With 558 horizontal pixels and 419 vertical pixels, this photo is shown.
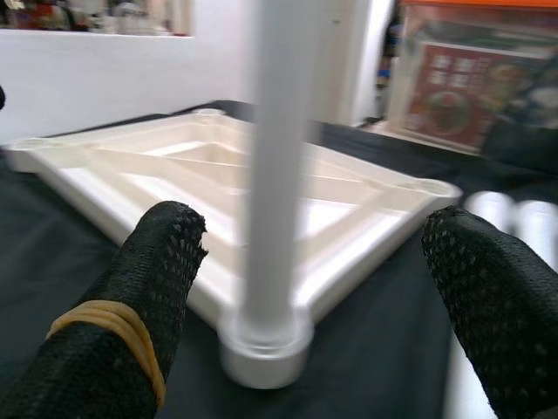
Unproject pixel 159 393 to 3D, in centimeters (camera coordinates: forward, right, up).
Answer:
(6.4, -2.2, -3.4)

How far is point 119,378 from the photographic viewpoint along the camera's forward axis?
0.057m

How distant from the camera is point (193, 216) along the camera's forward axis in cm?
9.4

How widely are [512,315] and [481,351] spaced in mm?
12

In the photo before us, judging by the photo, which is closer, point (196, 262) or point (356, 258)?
point (196, 262)

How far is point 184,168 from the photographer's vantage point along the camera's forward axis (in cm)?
47.9

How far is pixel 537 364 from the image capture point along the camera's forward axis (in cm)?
6.0

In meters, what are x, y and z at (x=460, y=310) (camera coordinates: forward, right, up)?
(0.080, 0.042, -0.024)

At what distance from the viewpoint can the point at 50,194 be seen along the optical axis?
1.453 feet

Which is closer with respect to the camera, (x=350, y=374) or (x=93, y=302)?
(x=93, y=302)

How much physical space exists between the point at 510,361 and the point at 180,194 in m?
0.425

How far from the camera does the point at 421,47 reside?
0.725 meters

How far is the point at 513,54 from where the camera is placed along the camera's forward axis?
63.0cm

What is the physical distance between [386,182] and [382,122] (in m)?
0.425

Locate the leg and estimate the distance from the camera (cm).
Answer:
(275, 175), 15.9 cm

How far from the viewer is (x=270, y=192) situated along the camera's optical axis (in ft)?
0.532

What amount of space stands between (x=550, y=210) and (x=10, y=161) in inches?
28.29

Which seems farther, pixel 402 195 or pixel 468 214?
pixel 402 195
